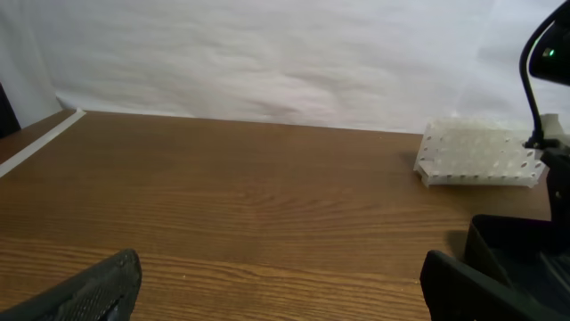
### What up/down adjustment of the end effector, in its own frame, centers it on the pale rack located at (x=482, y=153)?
10.5 centimetres down

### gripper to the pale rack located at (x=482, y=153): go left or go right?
Right

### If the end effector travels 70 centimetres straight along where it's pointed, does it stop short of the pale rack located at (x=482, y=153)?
No

